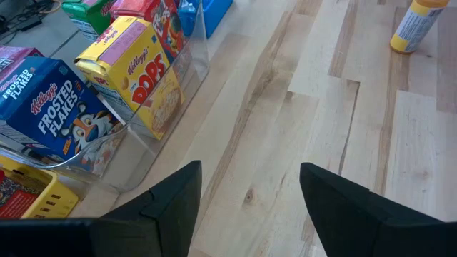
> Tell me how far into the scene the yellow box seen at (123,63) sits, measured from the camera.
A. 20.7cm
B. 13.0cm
A.
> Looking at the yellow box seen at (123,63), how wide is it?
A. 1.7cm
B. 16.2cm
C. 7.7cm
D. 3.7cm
C.
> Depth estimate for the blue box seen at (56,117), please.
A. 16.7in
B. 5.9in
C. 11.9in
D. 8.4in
D.
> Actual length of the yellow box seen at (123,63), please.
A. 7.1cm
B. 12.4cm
B.
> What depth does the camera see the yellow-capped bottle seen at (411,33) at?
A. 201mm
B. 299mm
B.
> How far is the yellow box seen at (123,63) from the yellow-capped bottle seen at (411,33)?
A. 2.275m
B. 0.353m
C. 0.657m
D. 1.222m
B.
